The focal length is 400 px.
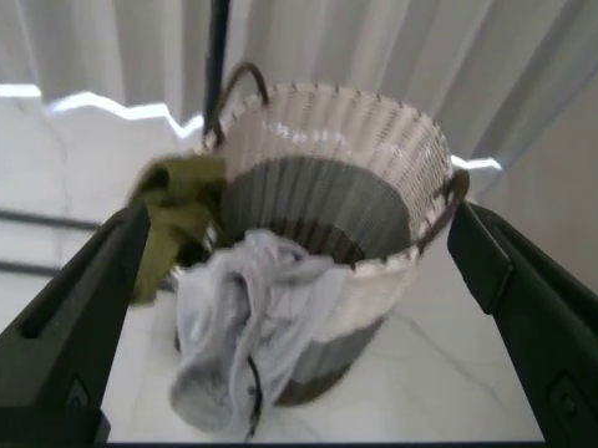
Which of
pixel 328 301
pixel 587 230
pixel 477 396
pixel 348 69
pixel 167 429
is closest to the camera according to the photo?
pixel 328 301

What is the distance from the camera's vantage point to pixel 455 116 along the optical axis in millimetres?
1373

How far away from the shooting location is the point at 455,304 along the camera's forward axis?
1041 mm

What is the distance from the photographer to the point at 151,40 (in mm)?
1158

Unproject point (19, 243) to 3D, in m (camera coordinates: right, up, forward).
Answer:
(-0.630, -0.043, 0.856)

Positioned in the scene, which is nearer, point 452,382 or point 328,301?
point 328,301

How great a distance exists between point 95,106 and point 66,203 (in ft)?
1.501

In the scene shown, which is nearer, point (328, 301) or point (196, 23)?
point (328, 301)

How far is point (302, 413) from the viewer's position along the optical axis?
0.761m

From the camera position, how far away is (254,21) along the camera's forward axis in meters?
1.108

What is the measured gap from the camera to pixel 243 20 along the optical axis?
3.600 feet

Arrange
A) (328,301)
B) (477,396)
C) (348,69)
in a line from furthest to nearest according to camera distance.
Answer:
(348,69) > (477,396) > (328,301)

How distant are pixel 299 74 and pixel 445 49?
1.420ft

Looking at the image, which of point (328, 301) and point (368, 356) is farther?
point (368, 356)

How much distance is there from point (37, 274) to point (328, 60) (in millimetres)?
969

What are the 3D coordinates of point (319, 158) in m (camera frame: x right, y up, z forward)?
(0.039, 0.127, 0.786)

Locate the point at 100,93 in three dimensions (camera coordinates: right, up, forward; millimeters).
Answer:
(-650, 427, 1266)

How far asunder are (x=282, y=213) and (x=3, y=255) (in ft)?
2.025

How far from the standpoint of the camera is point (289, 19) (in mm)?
1129

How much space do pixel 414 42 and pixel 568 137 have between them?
49.5 cm

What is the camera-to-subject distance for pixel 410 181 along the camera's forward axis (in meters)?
0.756

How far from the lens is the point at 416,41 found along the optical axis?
1.189 metres

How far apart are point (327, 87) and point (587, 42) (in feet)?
3.236
